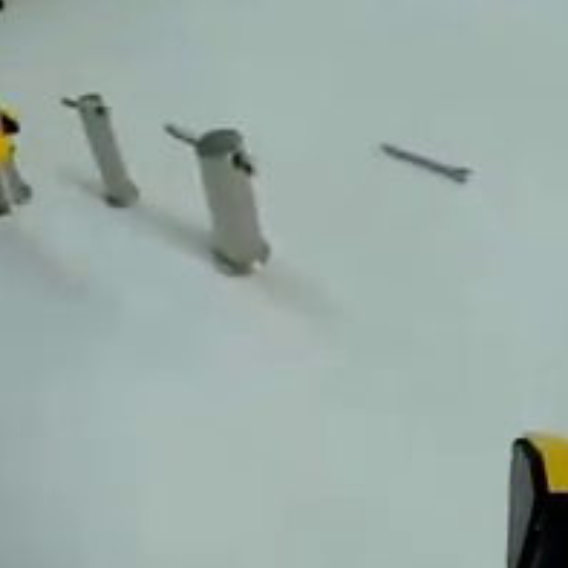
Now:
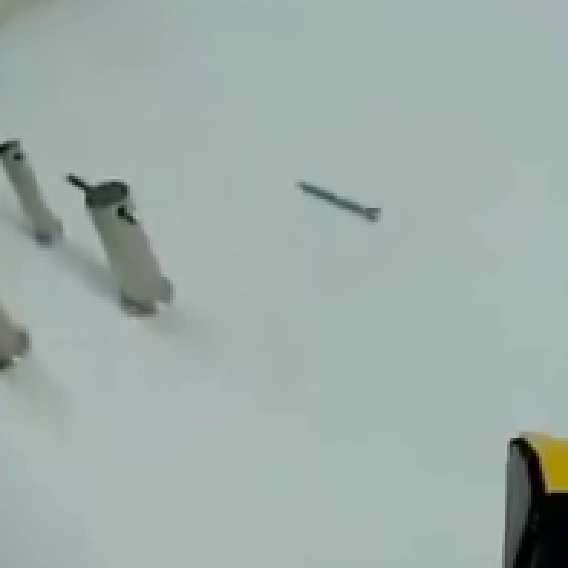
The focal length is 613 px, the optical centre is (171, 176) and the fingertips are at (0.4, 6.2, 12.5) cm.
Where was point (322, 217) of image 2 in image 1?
[410, 178]
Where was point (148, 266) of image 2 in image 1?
[250, 224]
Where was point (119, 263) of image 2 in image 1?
[222, 219]
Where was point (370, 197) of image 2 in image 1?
[456, 160]
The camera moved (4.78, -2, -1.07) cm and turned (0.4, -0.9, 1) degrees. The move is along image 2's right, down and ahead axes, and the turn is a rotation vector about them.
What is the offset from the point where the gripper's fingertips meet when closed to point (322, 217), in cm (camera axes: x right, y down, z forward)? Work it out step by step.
Match in image 1: (410, 178)
Lens distortion: too large to triangulate
Depth by eye ≈ 30.5 cm
Right of the camera ≈ 7.7 cm
Down from the camera ≈ 2.1 cm
Offset = (right, down, depth) - fingertips = (7.7, 2.1, 30.5) - (0.4, 6.2, 12.5) = (7.3, -4.1, 18.0) cm
Would the fingertips close on that exact spot? no
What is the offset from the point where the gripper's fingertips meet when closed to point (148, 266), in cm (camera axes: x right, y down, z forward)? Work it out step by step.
Match in image 1: (250, 224)
Lens distortion: small
Without the rotation = (250, 224) rotated by (-0.4, 0.9, -1) degrees = (261, 227)
Disparity in x = 261 - 148 = 113 px
Pixels from centre = 261 - 171 = 90 px
Depth = (focal length · move right - pixels from centre · move ahead) / disparity = (613 · 4.78 - 90 · (-1.07)) / 113 = (2930.14 - (-96.3)) / 113 = 3026.44 / 113 = 26.8 cm
Right of the camera = (x - centre x) · depth / focal length = (148 - 171) · 26.8 / 613 = -1.0 cm
Down from the camera = (y - centre y) · depth / focal length = (266 - 176) · 26.8 / 613 = 3.9 cm
Offset = (right, down, depth) - fingertips = (-1.0, 3.9, 26.8) - (0.4, 6.2, 12.5) = (-1.4, -2.3, 14.3) cm
Would the fingertips close on that exact spot? no
